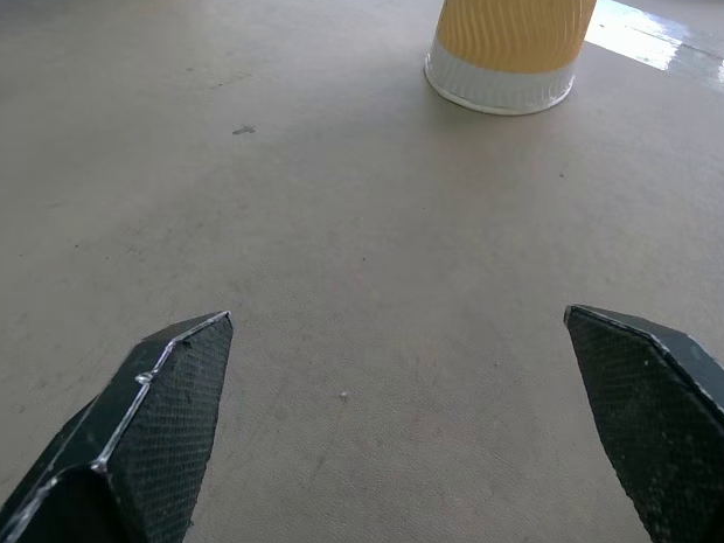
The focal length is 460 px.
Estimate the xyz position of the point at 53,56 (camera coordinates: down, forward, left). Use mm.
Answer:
(-103, 216, 148)

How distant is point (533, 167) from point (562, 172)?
1.1 cm

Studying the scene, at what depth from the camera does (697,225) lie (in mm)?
165

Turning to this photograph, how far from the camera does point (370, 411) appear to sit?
4.89 inches

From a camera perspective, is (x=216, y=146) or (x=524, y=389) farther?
(x=216, y=146)

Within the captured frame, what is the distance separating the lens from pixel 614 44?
238 millimetres

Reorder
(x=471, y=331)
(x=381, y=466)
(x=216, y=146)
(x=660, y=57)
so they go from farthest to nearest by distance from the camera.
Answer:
(x=660, y=57), (x=216, y=146), (x=471, y=331), (x=381, y=466)

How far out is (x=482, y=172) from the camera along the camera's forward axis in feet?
0.587

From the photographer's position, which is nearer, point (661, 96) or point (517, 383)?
point (517, 383)

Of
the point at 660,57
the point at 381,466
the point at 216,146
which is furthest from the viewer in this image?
the point at 660,57

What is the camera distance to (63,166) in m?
0.177

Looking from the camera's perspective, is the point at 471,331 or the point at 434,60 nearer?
the point at 471,331

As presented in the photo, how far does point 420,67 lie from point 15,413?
0.684 feet

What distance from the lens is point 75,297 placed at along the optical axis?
143mm

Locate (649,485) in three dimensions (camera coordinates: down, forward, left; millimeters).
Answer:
(33, 71, -45)

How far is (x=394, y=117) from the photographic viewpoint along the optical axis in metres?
0.197

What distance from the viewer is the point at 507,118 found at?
0.200m

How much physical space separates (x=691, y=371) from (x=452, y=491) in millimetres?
67

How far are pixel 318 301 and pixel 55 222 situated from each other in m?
0.101

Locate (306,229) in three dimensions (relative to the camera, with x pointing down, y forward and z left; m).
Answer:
(-0.015, 0.160, 0.019)

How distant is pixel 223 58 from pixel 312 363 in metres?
0.165

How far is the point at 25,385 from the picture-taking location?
0.415ft
